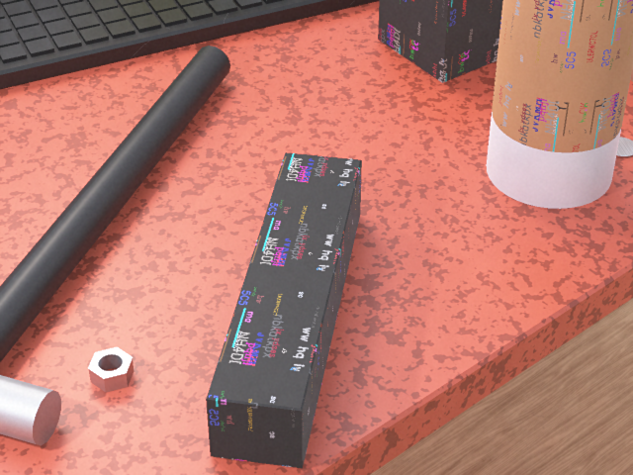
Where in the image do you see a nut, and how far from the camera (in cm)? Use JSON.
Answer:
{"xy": [110, 362], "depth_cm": 64.5}

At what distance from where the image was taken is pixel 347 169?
71.3cm

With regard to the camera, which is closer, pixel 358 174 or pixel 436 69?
pixel 358 174

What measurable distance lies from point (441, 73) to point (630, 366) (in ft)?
2.993

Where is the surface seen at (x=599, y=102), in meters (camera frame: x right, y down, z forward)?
(0.157, -0.075, 0.708)

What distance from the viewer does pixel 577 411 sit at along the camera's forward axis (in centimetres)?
159.9

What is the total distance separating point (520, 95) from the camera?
716mm

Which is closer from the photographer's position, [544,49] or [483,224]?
[544,49]

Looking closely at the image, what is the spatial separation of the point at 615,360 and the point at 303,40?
36.02 inches

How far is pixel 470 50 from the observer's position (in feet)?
2.809

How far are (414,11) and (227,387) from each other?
0.363 meters

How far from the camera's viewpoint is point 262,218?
29.29 inches

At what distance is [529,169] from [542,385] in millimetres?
937

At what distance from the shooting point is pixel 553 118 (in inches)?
28.06

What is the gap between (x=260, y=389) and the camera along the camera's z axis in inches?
22.88

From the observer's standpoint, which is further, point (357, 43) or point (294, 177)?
point (357, 43)

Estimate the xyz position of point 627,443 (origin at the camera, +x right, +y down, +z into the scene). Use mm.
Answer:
(378, 251, 1557)

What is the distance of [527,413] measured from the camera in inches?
62.84
